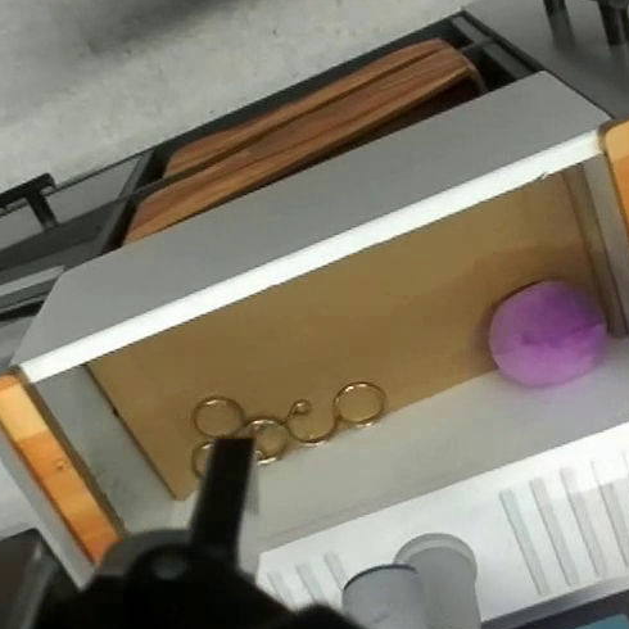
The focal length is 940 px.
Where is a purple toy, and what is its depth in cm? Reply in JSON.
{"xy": [548, 333], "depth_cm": 58.1}
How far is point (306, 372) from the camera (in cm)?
61.5
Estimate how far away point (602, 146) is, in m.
0.48
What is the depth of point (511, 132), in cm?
55.3
